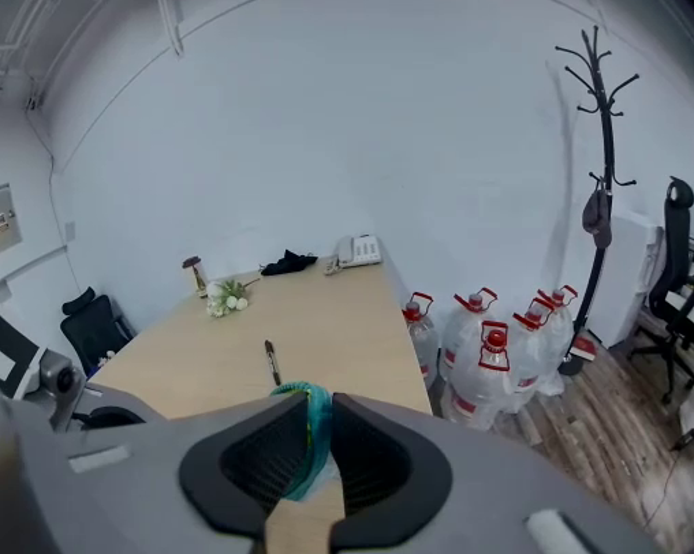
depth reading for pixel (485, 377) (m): 0.614
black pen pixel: (272, 362)
